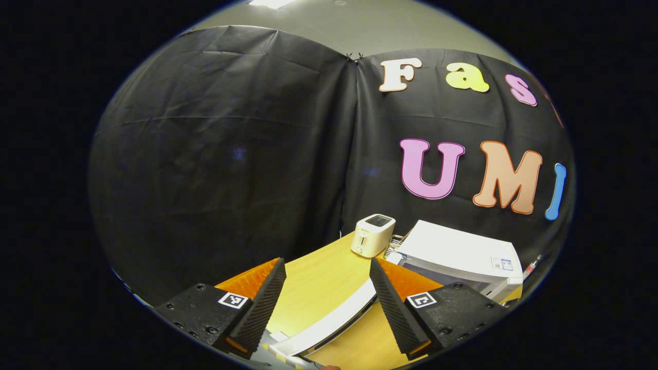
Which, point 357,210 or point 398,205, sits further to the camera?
point 357,210

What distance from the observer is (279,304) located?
332 mm

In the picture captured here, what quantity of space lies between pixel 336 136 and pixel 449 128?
567 mm

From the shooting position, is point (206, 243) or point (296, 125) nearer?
point (206, 243)

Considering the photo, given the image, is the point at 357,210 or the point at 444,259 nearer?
the point at 444,259

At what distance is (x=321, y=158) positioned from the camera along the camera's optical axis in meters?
0.801

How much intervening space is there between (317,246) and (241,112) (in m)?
0.865

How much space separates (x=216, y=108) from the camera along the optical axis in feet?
1.372

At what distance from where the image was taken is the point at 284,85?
56.3 cm

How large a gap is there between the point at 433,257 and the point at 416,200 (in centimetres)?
46.7

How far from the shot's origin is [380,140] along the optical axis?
788mm

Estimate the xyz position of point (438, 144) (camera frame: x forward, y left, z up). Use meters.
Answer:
(0.570, -0.478, 0.216)

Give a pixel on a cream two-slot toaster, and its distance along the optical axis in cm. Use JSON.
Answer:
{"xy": [372, 235], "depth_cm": 57.3}

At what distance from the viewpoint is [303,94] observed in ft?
2.092

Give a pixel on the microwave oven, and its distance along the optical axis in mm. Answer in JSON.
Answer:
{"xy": [460, 252], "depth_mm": 269}

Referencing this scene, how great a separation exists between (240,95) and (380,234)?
0.809 m

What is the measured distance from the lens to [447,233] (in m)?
0.365

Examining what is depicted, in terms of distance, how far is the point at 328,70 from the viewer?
2.261ft

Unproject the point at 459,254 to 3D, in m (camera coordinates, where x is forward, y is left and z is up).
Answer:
(0.262, -0.306, -0.174)
